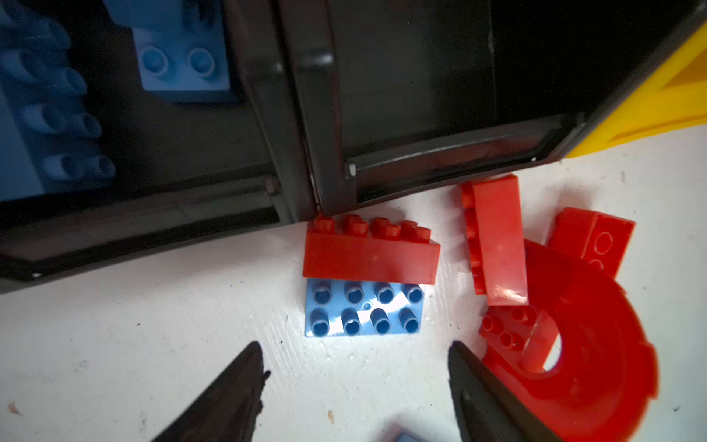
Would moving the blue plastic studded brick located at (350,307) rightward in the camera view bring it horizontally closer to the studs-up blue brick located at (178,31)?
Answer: no
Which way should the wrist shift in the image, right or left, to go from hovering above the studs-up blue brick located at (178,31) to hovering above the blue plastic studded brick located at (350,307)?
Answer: right
